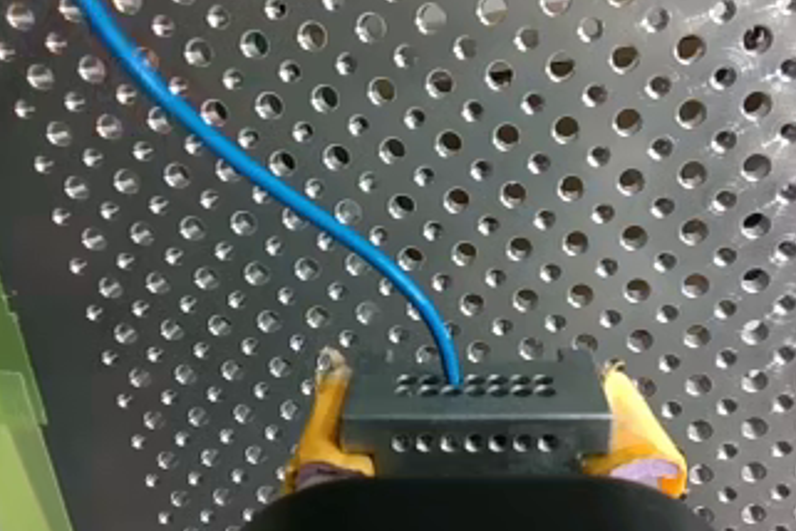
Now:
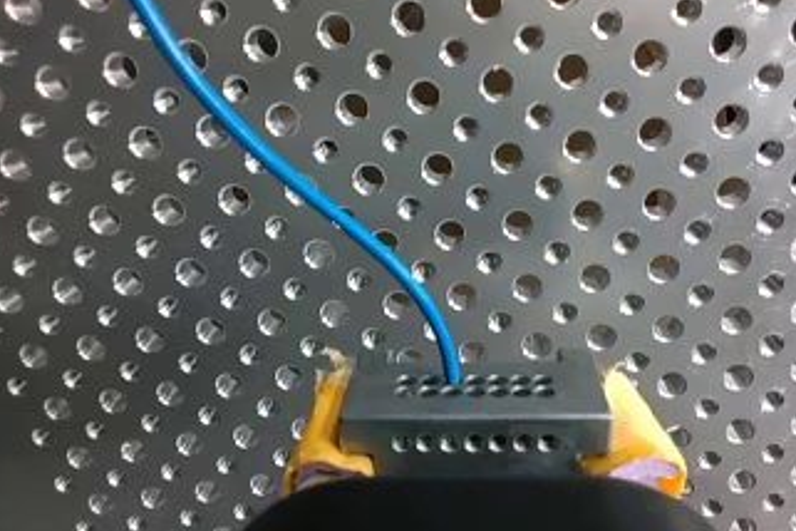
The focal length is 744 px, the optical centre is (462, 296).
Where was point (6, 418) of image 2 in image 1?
[104, 419]
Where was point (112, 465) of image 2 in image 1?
[193, 460]
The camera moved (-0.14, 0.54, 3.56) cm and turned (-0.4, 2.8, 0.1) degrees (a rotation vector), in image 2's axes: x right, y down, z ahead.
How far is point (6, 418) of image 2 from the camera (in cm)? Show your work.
In image 1: (104, 419)
Lens distortion: small
Corrected for the turn = (104, 419) rotated by (0.4, -2.8, -0.1) degrees = (59, 417)
Parallax in x = 59 − 6 = 53 px
Pixels from centre = 59 − 462 = -403 px
Depth = (focal length × move right − pixels from centre × move ahead) ÷ parallax = (744 × (-0.14) − (-403) × 3.56) ÷ 53 = (-104.16 − (-1434.68)) ÷ 53 = 1330.52 ÷ 53 = 25.1 cm
